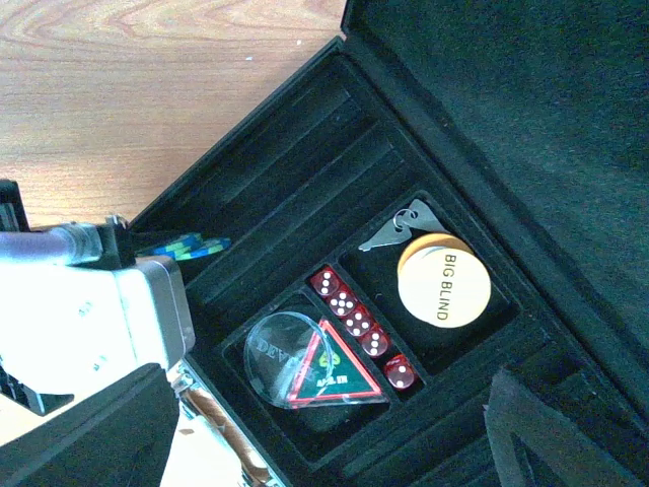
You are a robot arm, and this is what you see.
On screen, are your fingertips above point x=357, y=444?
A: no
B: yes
B
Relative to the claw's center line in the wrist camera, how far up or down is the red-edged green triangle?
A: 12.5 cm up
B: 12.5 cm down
B
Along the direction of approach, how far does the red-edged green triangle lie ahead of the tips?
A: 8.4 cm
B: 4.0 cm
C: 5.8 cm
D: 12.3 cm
D
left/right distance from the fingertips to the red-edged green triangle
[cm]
1.3 cm to the right.
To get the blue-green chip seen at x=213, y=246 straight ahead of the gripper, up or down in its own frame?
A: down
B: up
A
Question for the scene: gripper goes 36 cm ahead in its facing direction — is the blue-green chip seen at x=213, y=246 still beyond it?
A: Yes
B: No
B
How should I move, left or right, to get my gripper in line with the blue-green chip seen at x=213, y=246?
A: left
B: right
A
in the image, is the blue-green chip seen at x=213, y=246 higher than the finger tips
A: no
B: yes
B
